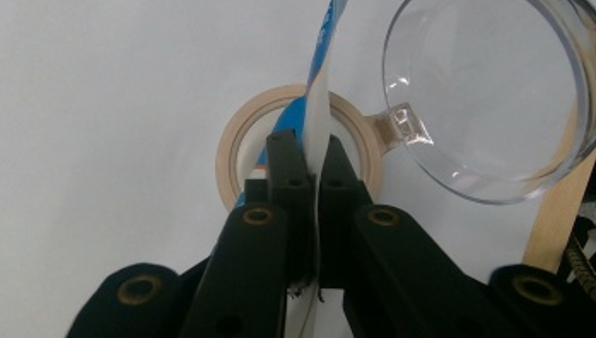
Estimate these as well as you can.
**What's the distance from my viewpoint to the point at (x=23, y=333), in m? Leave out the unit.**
0.241

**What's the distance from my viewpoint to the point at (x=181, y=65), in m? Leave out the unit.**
0.265

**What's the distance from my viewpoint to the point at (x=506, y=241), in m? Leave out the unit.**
0.286

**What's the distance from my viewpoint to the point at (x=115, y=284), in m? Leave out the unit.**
0.060

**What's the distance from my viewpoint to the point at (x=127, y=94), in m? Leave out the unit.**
0.259

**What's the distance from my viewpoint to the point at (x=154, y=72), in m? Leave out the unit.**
0.262

